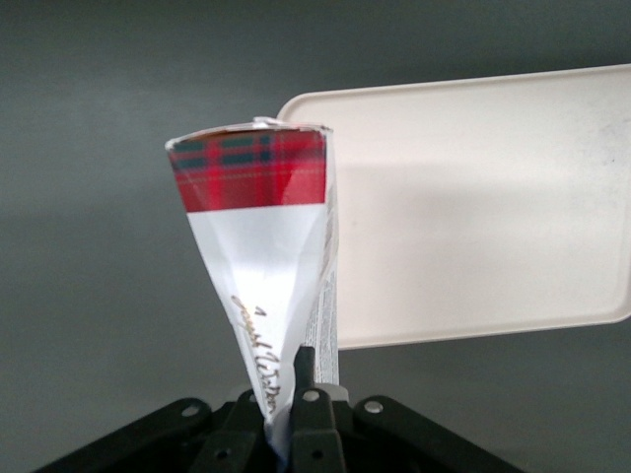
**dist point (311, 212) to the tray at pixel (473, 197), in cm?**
Around 32.4 cm.

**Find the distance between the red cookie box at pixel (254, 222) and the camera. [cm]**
It's 10.1 cm away.

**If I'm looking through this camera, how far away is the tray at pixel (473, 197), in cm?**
Close to 38.3 cm.

